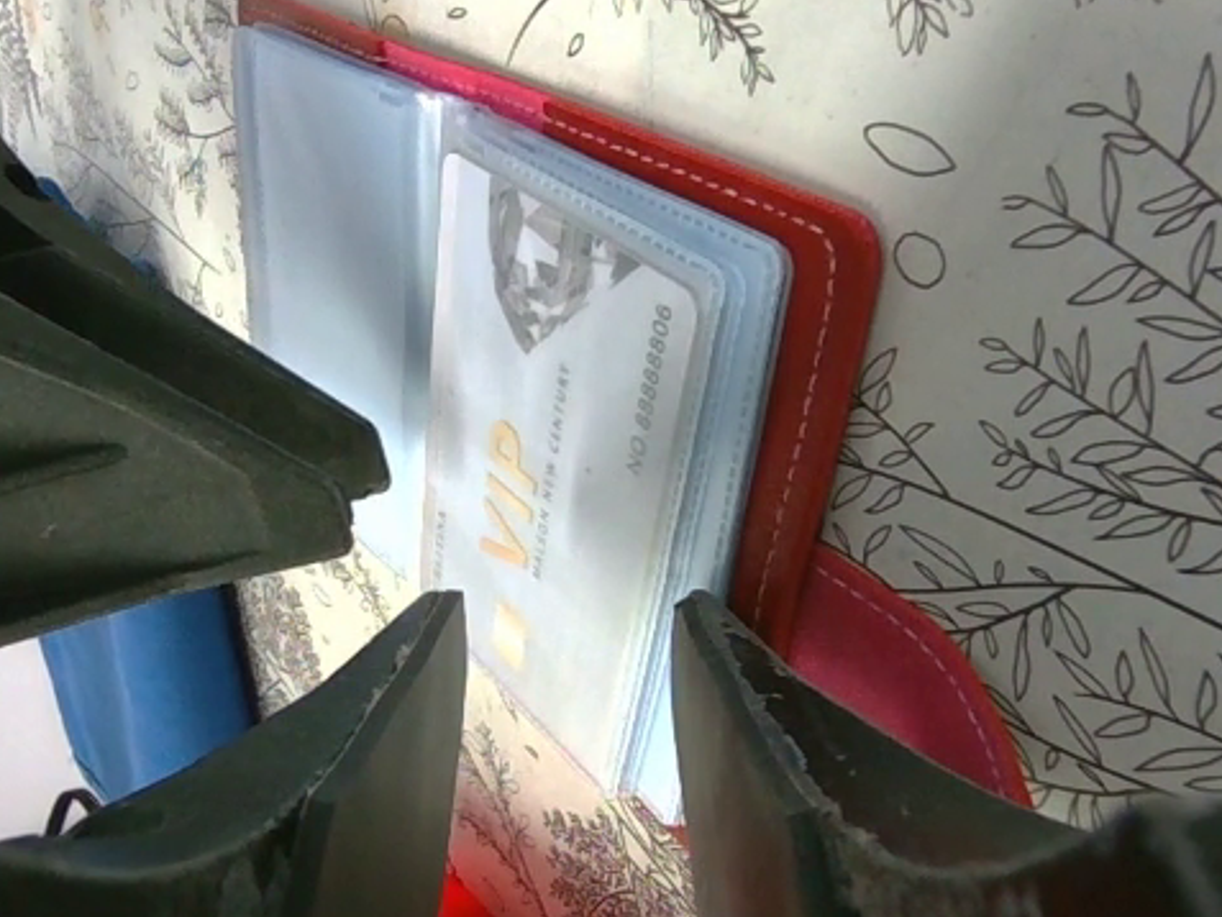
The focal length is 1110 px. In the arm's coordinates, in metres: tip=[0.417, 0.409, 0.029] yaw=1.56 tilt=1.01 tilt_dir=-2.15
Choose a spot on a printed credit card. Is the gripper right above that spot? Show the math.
Printed credit card: pixel (564, 321)
Spot straight below the gripper: (636, 582)
Error right in the picture ~ -0.013 m
Error up in the picture ~ 0.035 m
Picture right, in the arm's axes = (cos(yaw), sin(yaw)) = (cos(1.56), sin(1.56)) = (0.011, 1.000)
Picture up, in the arm's axes = (-sin(yaw), cos(yaw)) = (-1.000, 0.011)
Move = error right * picture right + error up * picture up = -0.013 * (0.011, 1.000) + 0.035 * (-1.000, 0.011) = (-0.035, -0.013) m
Goal = tip + move = (0.417, 0.409) + (-0.035, -0.013) = (0.382, 0.396) m
Length of the move = sqrt((-0.035)**2 + (-0.013)**2) = 0.037 m
Lined up (within 0.02 m)? 0.037 >= 0.02, so no
